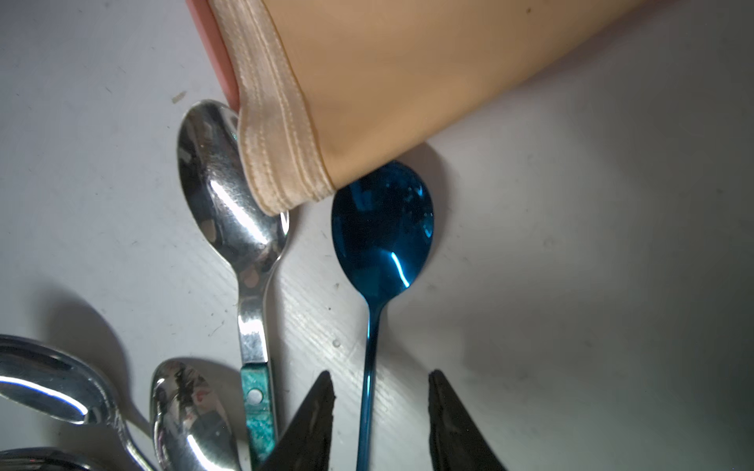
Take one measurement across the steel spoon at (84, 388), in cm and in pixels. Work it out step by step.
Physical size ≈ 2.6 cm
Edge pixels: (67, 421), (94, 370)
Size in pixels = sqrt((94 - 67)^2 + (421 - 370)^2) = 58 px
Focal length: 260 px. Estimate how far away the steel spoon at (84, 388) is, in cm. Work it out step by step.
Distance = focal length * physical size / size in pixels = 260 * 2.6 / 58 = 11.7 cm
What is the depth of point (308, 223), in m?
0.114
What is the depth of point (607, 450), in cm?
11.0
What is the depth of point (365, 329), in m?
0.115
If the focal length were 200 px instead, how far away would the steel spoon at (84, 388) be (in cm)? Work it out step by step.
Distance = focal length * physical size / size in pixels = 200 * 2.6 / 58 = 9.0 cm
